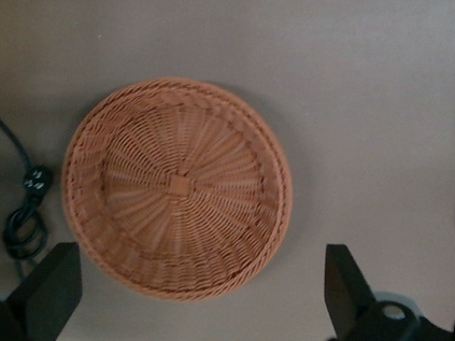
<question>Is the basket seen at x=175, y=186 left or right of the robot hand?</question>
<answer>I'd say left.</answer>
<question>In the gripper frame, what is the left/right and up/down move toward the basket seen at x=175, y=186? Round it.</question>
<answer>Move the gripper 3 in to the left and 4 in down.</answer>
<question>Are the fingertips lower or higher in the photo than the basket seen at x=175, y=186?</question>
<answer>In the photo, the fingertips appear lower than the basket seen at x=175, y=186.</answer>
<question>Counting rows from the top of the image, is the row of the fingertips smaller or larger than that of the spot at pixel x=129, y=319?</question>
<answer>The row number is smaller for the fingertips.</answer>
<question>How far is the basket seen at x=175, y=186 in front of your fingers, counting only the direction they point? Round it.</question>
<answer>About 15 in, forward only.</answer>
